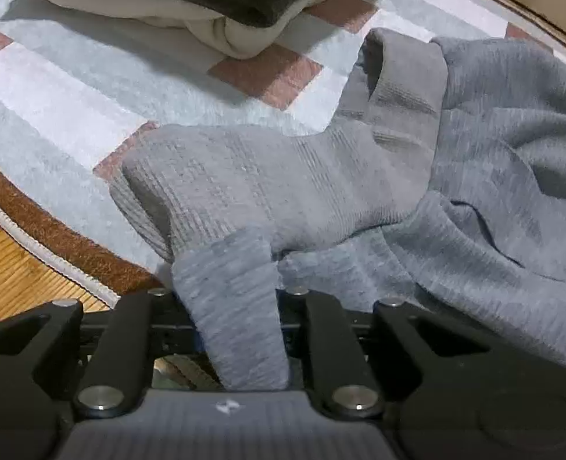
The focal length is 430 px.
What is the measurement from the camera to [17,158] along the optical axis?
0.249 metres

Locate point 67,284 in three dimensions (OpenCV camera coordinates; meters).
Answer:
(-0.119, 0.033, 0.220)

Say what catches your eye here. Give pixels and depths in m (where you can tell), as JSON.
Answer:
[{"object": "striped rug", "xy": [17, 62], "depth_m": 0.291}, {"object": "grey knit sweater", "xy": [540, 190]}]

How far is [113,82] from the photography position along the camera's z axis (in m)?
0.292

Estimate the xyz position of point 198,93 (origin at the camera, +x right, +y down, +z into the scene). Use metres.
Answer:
(-0.059, -0.096, 0.292)

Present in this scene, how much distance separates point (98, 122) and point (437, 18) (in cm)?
35.2

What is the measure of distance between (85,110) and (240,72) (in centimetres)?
11.8

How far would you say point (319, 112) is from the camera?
297 mm

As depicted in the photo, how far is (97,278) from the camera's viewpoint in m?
0.220

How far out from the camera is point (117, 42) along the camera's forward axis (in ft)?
1.018

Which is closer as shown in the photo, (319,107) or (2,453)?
(2,453)

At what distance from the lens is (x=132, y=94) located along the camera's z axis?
0.287 m

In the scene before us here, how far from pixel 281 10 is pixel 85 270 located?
21.0 cm

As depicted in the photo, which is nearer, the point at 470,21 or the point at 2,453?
the point at 2,453

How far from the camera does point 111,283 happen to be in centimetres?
22.0

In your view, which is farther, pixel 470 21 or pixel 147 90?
pixel 470 21

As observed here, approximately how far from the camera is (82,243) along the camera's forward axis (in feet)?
0.750

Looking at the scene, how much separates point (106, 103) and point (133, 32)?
0.082 metres
